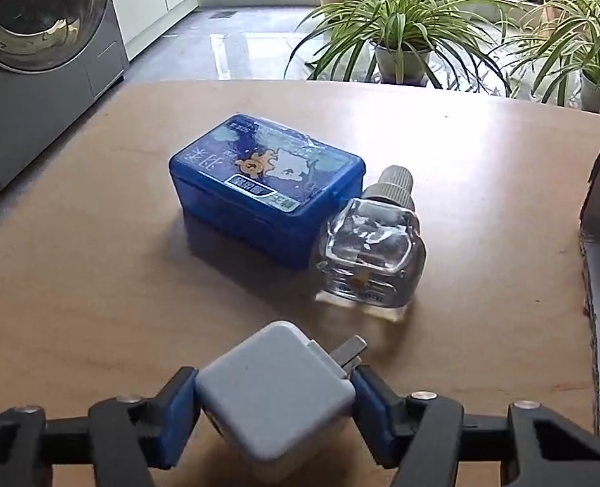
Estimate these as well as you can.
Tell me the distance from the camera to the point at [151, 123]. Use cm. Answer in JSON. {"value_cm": 32.9}
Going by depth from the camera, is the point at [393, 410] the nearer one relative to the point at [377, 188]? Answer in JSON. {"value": true}
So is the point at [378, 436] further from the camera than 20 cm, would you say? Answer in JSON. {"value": false}
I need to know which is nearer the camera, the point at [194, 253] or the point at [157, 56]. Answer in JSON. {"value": "point at [194, 253]"}
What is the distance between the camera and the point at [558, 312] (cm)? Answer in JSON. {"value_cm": 19.0}
